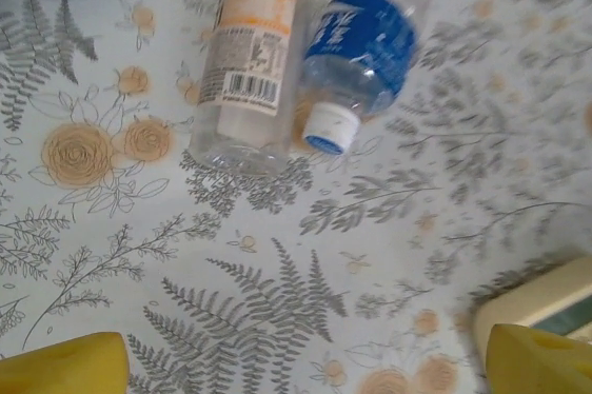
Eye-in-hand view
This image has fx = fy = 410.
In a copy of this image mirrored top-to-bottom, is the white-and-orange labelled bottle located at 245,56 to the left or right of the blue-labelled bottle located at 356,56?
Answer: left
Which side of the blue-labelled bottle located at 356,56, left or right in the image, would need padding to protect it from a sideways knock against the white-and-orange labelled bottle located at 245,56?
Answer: left
